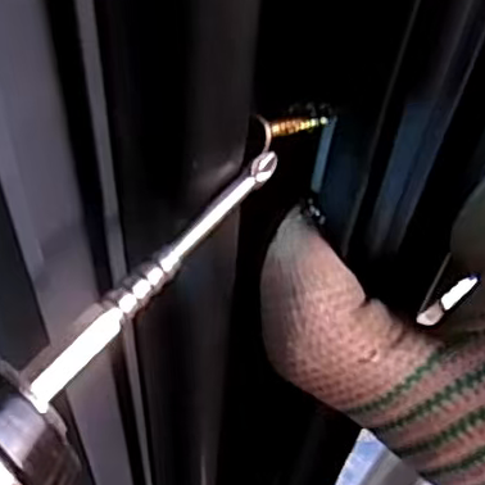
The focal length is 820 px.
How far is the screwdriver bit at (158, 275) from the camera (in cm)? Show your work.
Opposite edges: (267, 151), (29, 399)
Actual size ≈ 6.0 cm
Size in pixels = √((267 - 29)² + (399 - 151)²) = 344 px
Distance = focal length · actual size / size in pixels = 820 · 6.0 / 344 = 14.3 cm
